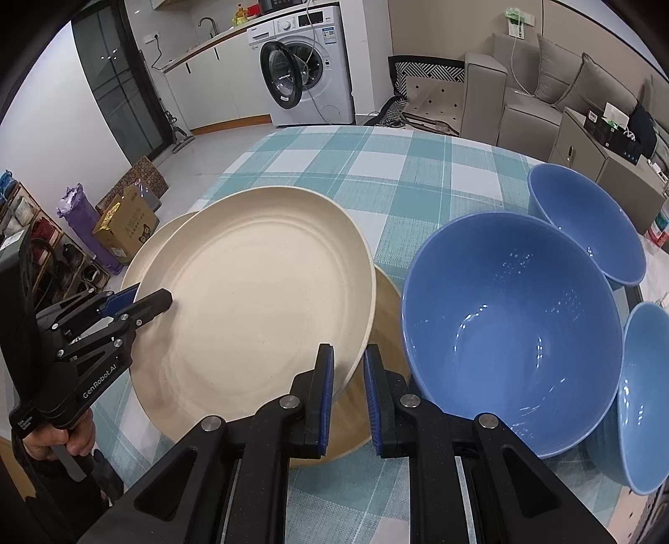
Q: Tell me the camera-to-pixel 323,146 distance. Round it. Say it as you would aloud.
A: Forty-one centimetres
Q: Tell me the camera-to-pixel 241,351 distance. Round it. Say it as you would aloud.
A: Fifteen centimetres
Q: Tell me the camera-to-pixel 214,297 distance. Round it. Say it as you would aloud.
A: Eighteen centimetres
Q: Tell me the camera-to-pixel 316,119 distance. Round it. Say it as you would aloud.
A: One hundred forty centimetres
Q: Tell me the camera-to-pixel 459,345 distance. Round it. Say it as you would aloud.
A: Nineteen centimetres
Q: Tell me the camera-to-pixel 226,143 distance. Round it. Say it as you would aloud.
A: One hundred sixty centimetres
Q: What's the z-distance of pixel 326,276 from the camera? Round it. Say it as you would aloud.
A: Seventeen centimetres
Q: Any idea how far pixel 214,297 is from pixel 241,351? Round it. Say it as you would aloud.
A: Five centimetres
